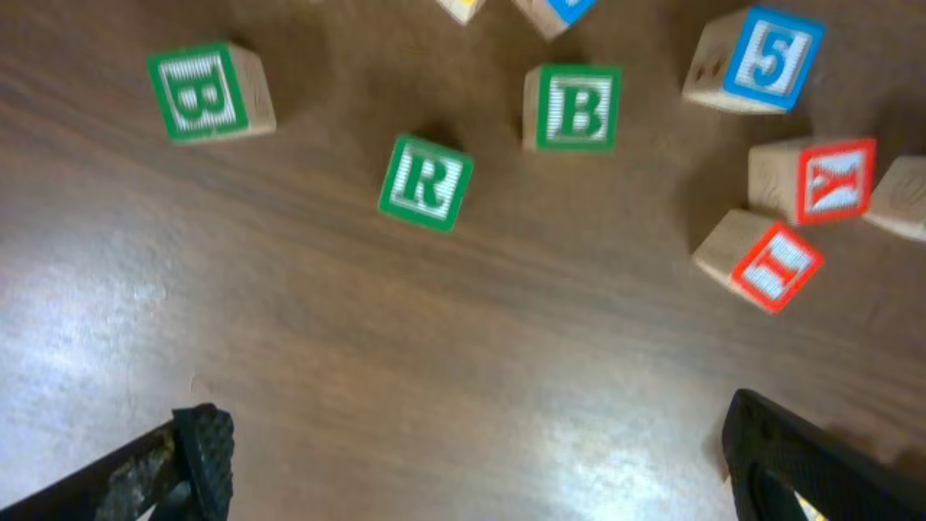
how much do we shift the wrist sideways to center the fingers on the wooden block at column 754, row 255

right 12.0 centimeters

Give the two-axis move, ignoring depth, that centers the gripper on the green block at column 428, row 175.

left 1.2 centimeters and up 2.3 centimeters

How much farther forward along the gripper's axis is the wooden block at column 754, row 255 than the fingertips?

approximately 10.3 centimeters

How far must the jaws travel forward to reach the level of the green block at column 428, row 175?

approximately 10.3 centimeters

